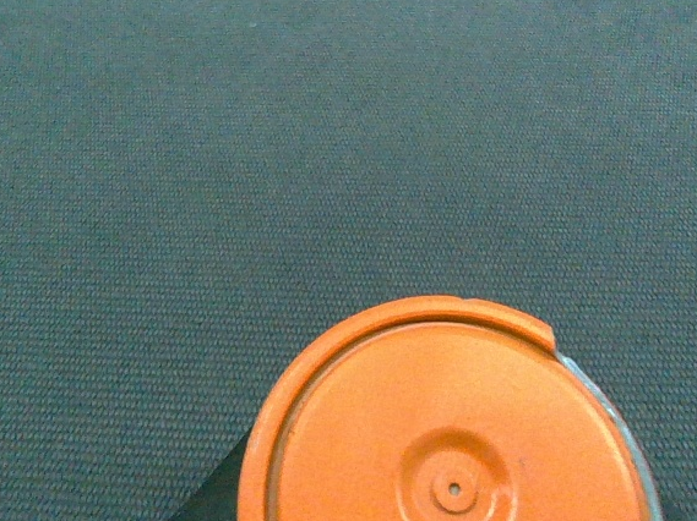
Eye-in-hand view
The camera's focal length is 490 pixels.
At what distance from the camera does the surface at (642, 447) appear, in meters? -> 0.125 meters
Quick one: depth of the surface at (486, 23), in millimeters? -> 244 millimeters
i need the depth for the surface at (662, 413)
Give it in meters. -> 0.132 meters
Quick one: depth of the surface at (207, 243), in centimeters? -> 16.9 centimeters
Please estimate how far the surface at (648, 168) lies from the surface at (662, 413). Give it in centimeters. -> 9.8 centimeters
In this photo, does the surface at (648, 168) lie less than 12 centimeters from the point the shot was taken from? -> no
